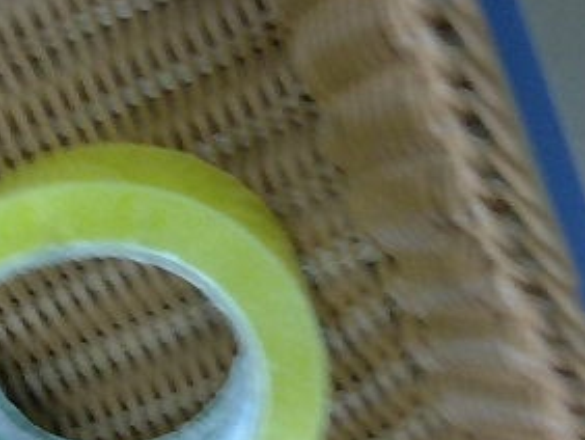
Measured from the camera, is point (x=521, y=23) farther than point (x=492, y=84)? (Y/N)

Y

Is point (x=420, y=237) located more distant from the camera compared to point (x=393, y=395)? (Y/N)

N

Any idea how far point (x=521, y=23) is from point (x=393, y=395)? In cm, please. Digits only.

11.4

Which of point (x=332, y=258) or point (x=266, y=328) is the shorter distance from the camera?

point (x=266, y=328)

Let me know the depth of point (x=403, y=148). In cm, please. Digits only.

23.0

